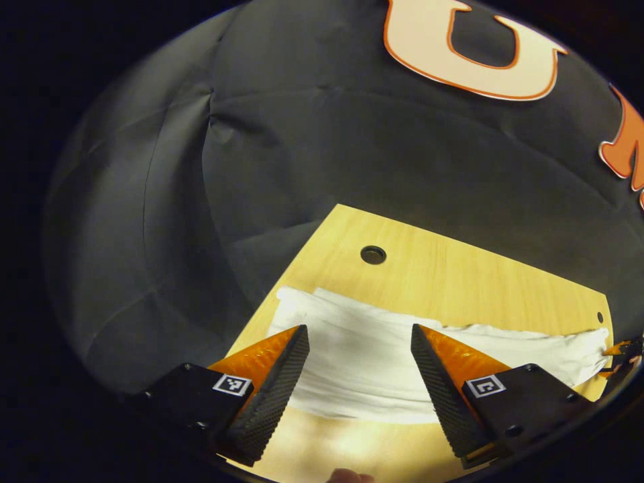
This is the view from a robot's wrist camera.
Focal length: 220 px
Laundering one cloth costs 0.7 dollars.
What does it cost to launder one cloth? 0.7 dollars
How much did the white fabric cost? The photo can't tell me its price.
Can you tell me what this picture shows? A wide-angle view past two gripper fingers shows a white piece of fabric lying on a light wooden table, with a dark cloth bearing large letters behind it.
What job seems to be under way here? Handling or folding a white cloth.
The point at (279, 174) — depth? Estimated at 0.476 m.
